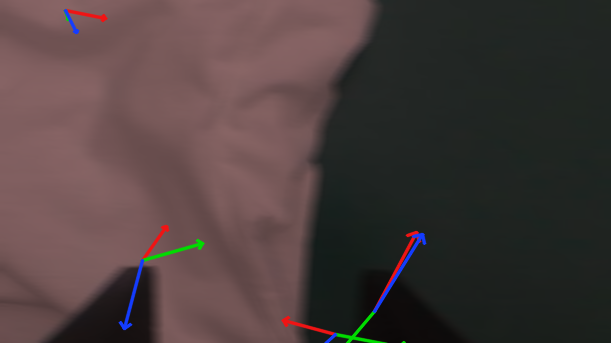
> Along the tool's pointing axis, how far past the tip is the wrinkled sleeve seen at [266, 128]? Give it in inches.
8 inches
